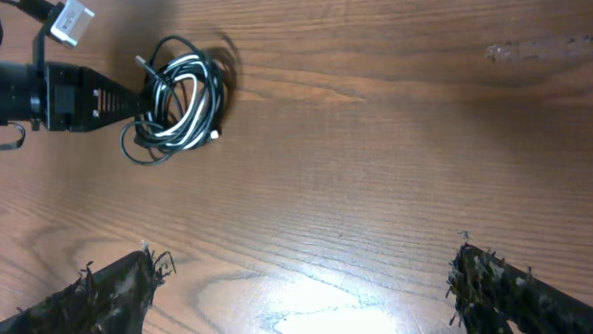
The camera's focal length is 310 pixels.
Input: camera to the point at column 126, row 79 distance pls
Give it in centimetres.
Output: approximately 41.8 centimetres
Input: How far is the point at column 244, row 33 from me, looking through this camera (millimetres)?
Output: approximately 358 millimetres
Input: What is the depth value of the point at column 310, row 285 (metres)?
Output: approximately 0.294 metres
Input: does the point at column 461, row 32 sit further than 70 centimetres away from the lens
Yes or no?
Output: no
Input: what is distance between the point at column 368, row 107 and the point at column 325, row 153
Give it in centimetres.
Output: approximately 6.0 centimetres
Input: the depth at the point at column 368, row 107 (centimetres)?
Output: approximately 29.6 centimetres
